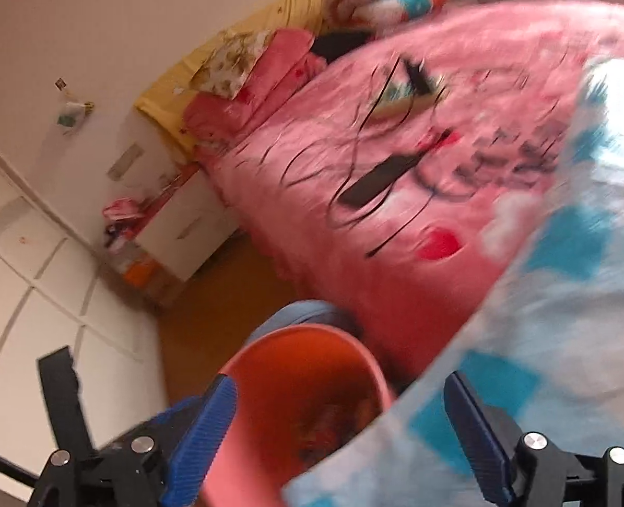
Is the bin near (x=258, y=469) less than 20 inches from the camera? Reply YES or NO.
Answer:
YES.
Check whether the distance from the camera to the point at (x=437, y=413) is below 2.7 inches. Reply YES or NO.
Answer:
NO.
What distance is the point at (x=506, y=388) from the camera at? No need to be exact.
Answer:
The depth at the point at (x=506, y=388) is 4 inches.
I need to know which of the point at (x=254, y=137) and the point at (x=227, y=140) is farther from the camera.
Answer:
Out of the point at (x=254, y=137) and the point at (x=227, y=140), the one further from the camera is the point at (x=227, y=140).
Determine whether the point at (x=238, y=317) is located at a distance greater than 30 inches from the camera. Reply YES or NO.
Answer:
YES.
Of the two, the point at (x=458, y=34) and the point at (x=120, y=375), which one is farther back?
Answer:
Out of the point at (x=458, y=34) and the point at (x=120, y=375), the one further from the camera is the point at (x=120, y=375).
